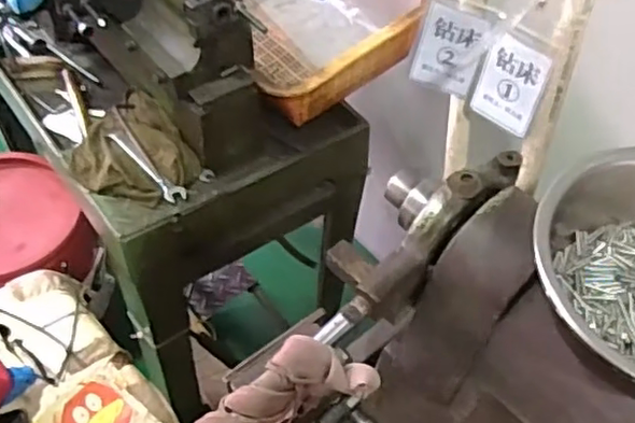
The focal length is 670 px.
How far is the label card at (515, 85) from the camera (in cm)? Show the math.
Endpoints: (528, 41), (494, 125)
Physical size ≈ 8.2 cm
Size in pixels = √((528 - 494)² + (125 - 41)²) = 91 px
Distance = focal length × physical size / size in pixels = 670 × 8.2 / 91 = 60.4 cm
